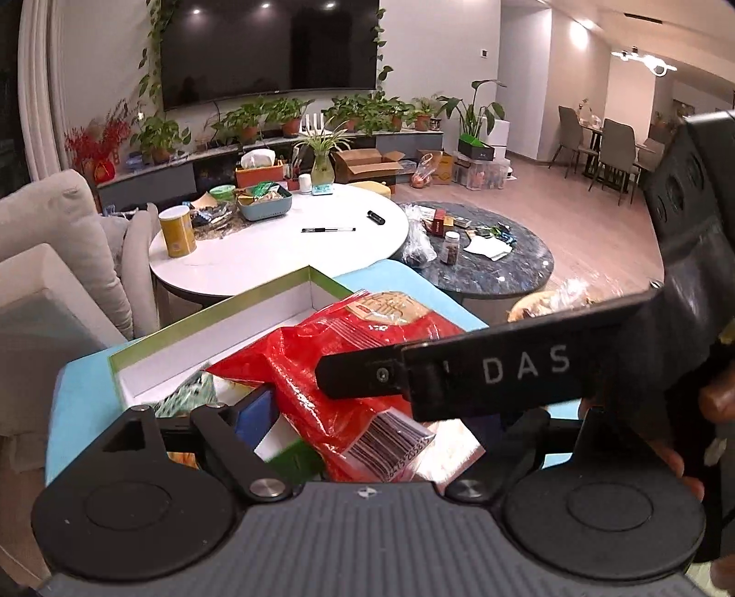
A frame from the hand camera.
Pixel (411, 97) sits 8.5 ft from the camera.
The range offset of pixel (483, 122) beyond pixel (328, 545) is 8.6 ft.
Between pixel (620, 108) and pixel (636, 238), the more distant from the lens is pixel (620, 108).
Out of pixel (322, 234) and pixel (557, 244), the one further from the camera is pixel (557, 244).
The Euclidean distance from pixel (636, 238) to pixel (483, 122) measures 5.6 ft.
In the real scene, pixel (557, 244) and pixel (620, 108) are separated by 12.9 ft, point to point.
